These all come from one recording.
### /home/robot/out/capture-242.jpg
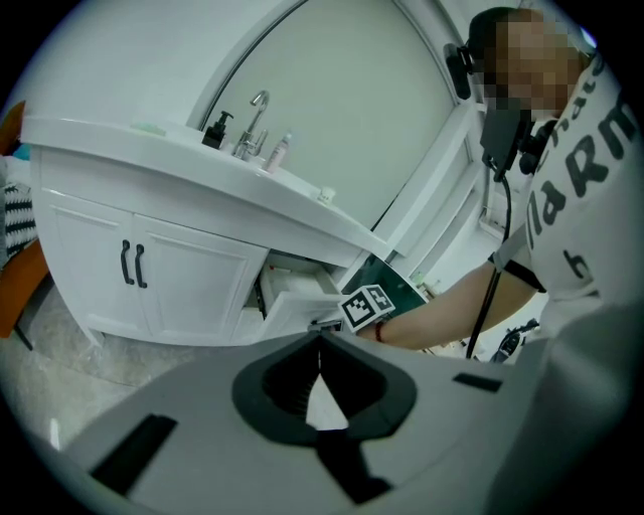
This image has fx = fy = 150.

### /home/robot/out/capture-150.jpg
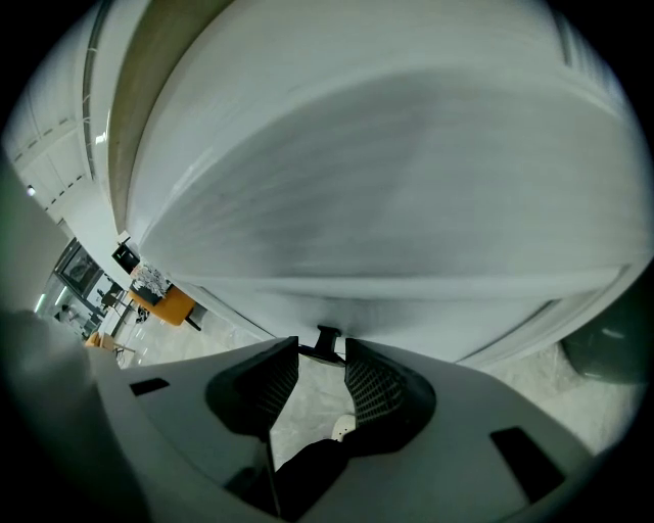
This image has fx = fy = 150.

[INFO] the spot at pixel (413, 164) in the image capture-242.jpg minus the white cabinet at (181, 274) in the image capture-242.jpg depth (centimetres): 86.8
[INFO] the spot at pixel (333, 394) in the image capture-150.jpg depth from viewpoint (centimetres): 42.9
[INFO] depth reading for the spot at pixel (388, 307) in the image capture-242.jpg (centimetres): 26.6
